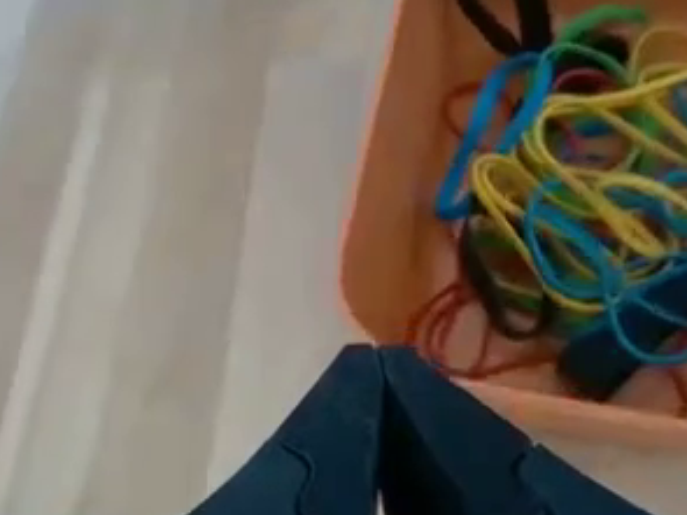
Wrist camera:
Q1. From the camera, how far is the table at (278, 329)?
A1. About 30.0 centimeters.

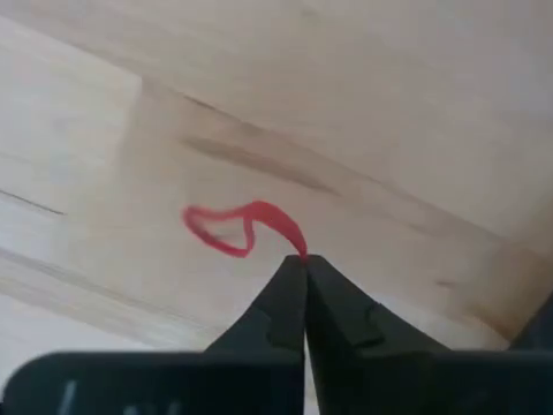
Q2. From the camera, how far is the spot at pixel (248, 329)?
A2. About 6.3 centimeters.

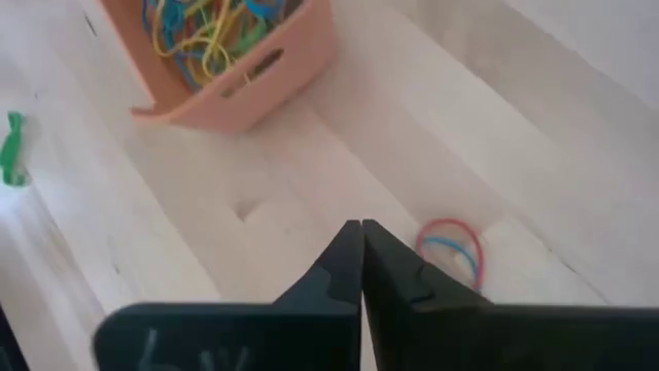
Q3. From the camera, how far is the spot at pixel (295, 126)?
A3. About 24.8 centimeters.

